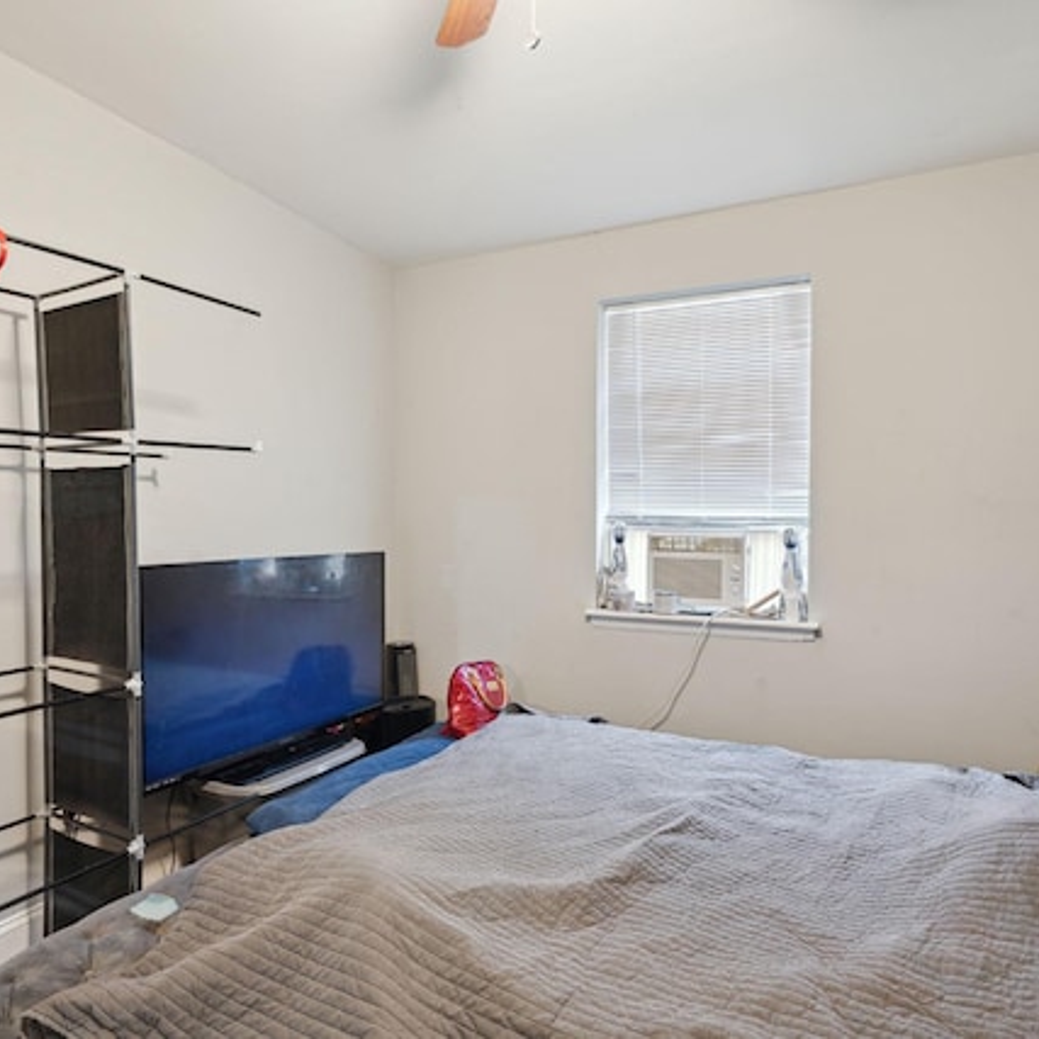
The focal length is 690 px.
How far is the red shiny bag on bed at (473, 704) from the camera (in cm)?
296.5
